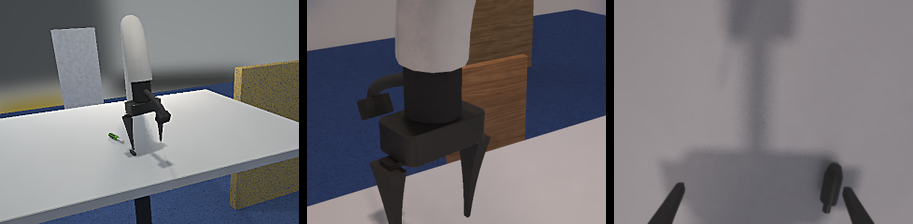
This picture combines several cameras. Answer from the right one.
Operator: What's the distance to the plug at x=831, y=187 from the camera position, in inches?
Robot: Roughly 5.8 in.
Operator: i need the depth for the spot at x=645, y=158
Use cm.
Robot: Roughly 15.9 cm.
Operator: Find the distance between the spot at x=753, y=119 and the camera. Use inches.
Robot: Roughly 5.6 in.
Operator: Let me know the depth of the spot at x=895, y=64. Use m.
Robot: Roughly 0.125 m.
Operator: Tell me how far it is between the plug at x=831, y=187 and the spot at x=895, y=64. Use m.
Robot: Roughly 0.080 m.
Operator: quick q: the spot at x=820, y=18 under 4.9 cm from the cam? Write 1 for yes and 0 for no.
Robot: 0
